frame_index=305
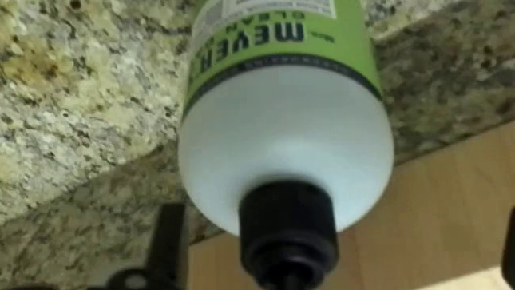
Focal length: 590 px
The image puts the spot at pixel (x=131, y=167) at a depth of 33 cm.
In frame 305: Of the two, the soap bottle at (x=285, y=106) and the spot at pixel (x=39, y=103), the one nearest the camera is the soap bottle at (x=285, y=106).
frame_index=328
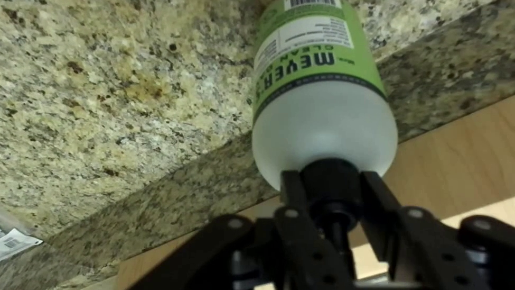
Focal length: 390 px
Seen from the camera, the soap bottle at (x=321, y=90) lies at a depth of 16 cm.
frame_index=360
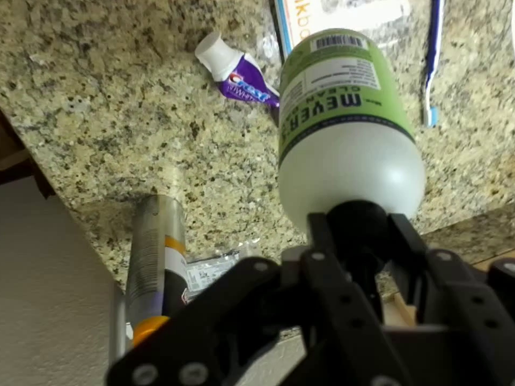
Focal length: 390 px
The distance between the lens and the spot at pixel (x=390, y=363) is 7 cm.
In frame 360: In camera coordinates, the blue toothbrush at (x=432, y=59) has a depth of 41 cm.
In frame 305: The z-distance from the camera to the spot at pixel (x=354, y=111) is 16 cm.
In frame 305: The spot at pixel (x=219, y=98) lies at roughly 17 cm from the camera.
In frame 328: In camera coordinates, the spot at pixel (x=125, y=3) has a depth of 25 cm.
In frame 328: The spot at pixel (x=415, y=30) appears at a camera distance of 25 cm.
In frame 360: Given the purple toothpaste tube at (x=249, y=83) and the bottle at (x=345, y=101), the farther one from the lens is the purple toothpaste tube.
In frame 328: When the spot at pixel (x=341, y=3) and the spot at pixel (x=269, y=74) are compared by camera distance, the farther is the spot at pixel (x=341, y=3).
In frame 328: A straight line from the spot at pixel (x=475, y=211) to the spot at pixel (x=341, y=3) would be 13 cm long.
